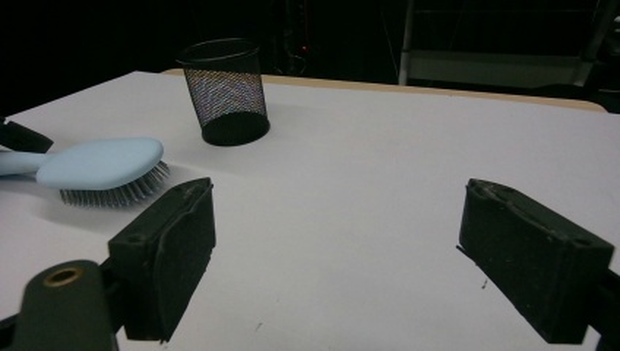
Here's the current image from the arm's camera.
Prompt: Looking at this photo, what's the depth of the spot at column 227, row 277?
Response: Roughly 21 centimetres.

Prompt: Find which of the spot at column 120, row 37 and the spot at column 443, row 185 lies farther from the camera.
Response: That's the spot at column 120, row 37.

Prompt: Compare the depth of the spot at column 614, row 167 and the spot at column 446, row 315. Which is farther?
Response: The spot at column 614, row 167 lies farther out.

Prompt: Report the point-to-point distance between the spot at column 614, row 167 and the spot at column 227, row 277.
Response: Estimated: 35 centimetres.

